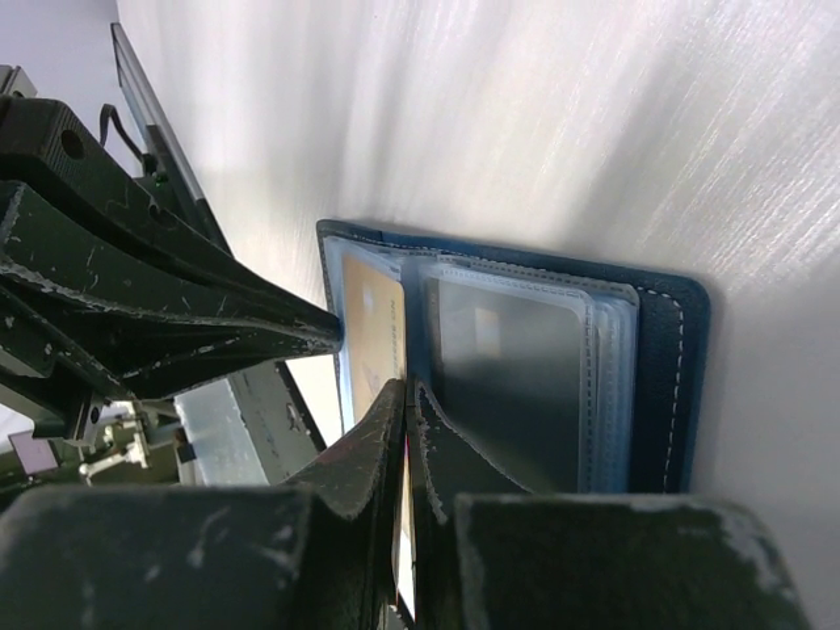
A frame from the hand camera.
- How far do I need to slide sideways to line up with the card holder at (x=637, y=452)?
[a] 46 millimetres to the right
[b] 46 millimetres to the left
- [a] 46 millimetres to the right
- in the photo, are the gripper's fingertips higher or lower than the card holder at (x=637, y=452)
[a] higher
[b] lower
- [a] higher
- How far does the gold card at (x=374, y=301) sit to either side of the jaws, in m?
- 0.011 metres to the left.
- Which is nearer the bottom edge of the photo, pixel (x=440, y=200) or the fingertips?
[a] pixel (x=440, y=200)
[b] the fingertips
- [b] the fingertips
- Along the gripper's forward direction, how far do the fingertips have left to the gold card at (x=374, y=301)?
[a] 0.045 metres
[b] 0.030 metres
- [b] 0.030 metres
